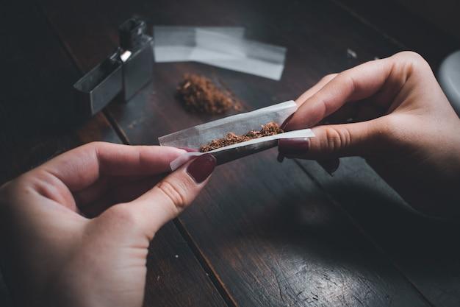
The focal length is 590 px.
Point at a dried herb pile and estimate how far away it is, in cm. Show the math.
Location: (243, 138)
Endpoints: (200, 149), (281, 128)
Size in the image = √((281 − 200)² + (149 − 128)²) = 84 px
Actual size ≈ 4.0 cm
Distance = focal length × actual size / size in the image = 590 × 4.0 / 84 = 28.1 cm
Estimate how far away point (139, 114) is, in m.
0.343
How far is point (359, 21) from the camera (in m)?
0.425
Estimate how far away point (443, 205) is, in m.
0.306
